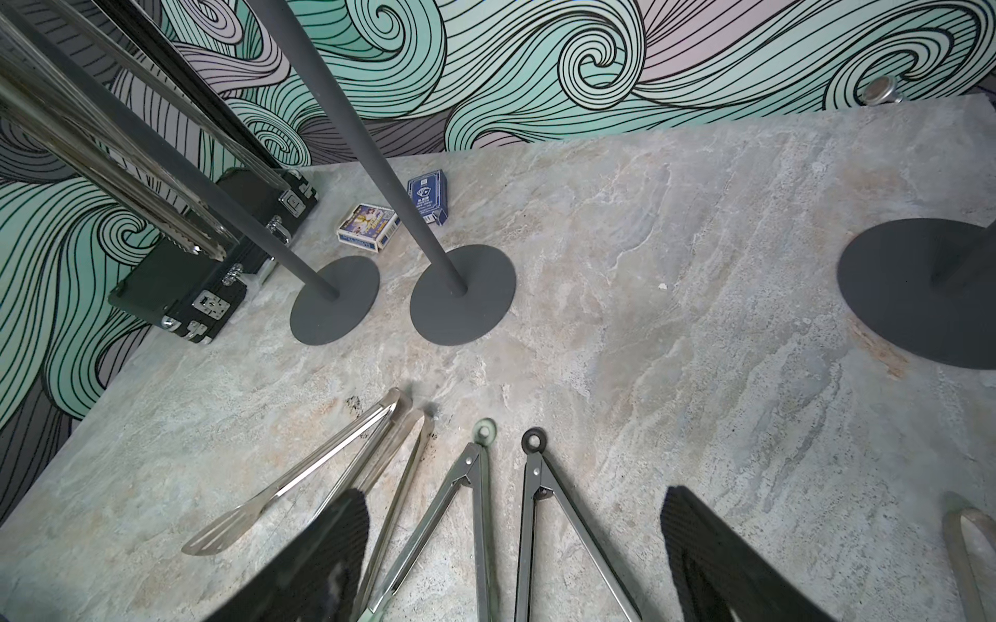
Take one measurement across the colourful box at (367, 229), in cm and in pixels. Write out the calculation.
Physical size ≈ 7.3 cm
Opposite edges: (362, 248), (374, 205)
Size in the image = √((374 − 362)² + (248 − 205)²) = 45 px
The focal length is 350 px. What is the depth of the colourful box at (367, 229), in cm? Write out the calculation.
Distance = focal length × physical size / size in the image = 350 × 7.3 / 45 = 56.8 cm
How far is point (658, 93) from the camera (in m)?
0.481
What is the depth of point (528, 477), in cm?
30.4
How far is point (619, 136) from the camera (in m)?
0.518
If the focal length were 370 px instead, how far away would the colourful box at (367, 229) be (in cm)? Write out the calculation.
Distance = focal length × physical size / size in the image = 370 × 7.3 / 45 = 60.0 cm
